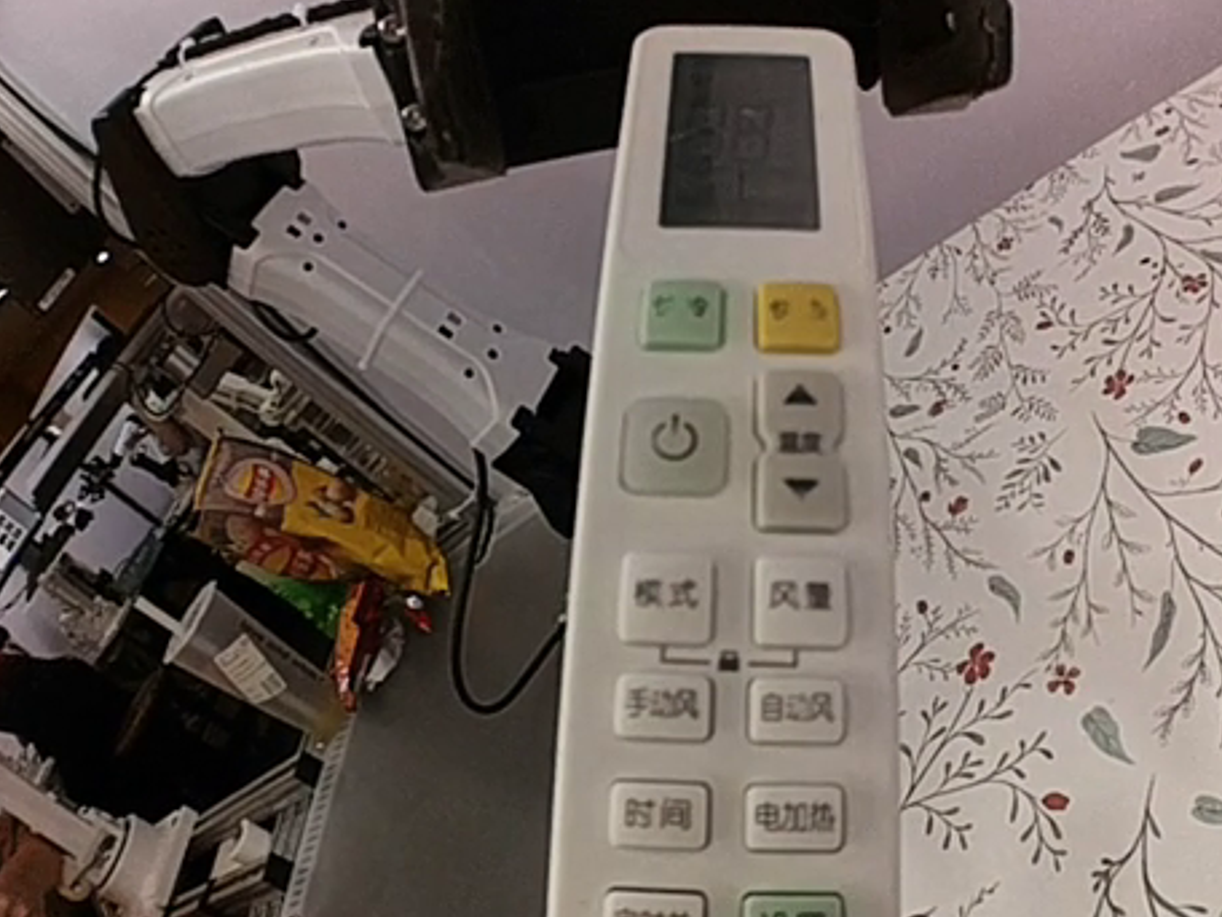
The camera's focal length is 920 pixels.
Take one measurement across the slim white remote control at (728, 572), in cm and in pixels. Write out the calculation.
Real span ~ 3.4 cm
Opposite edges: (574, 572), (891, 572)
Span in the image = 891 - 574 = 317 px
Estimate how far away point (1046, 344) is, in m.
0.488
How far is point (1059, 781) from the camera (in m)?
0.326
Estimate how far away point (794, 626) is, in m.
0.094
